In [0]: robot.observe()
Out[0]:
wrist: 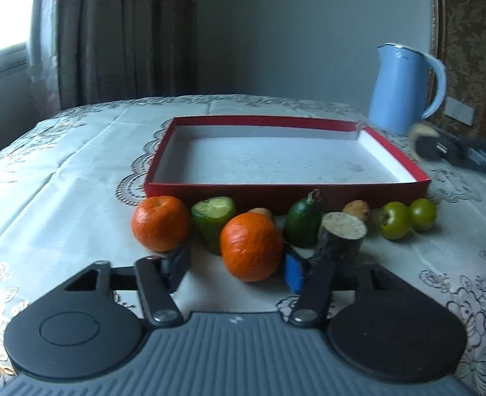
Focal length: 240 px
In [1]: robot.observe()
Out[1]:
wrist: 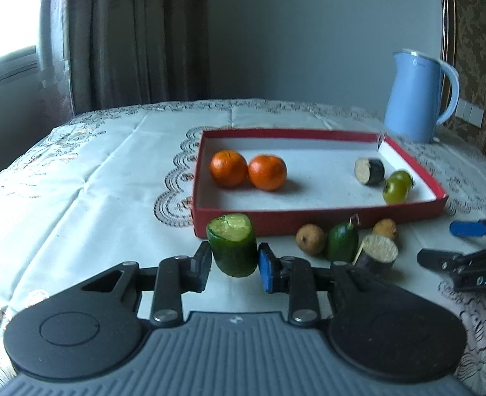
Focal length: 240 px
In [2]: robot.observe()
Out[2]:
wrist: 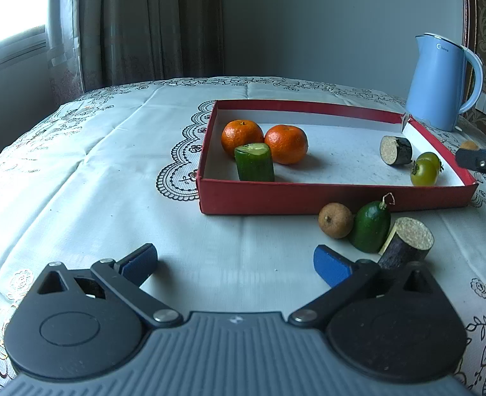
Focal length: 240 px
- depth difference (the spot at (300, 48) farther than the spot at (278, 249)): 82 cm
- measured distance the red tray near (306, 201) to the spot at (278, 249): 4 cm
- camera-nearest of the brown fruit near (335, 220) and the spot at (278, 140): The brown fruit near (335, 220)
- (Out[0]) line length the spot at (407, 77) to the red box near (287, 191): 50 cm
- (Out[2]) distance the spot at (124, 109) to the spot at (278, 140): 32 cm
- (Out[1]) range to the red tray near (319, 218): 20 cm
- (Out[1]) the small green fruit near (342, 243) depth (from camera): 18 cm
